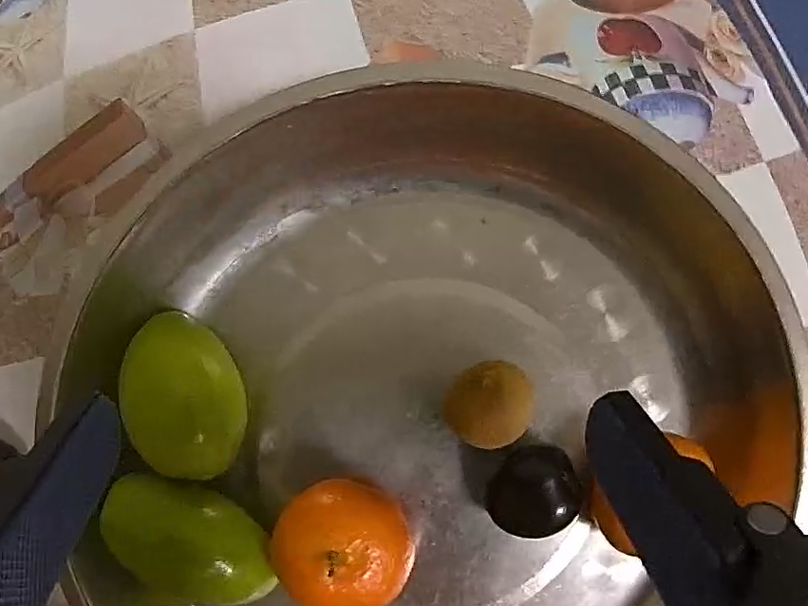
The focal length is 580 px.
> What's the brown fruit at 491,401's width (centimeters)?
I'd put it at 2.5 centimeters.
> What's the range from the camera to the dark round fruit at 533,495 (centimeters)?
The dark round fruit at 533,495 sits about 14.2 centimeters away.
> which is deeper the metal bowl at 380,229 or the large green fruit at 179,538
The more distant is the metal bowl.
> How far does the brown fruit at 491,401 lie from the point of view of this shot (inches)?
5.9 inches, roughly.
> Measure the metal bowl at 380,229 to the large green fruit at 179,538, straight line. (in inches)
Estimated: 4.6 inches.
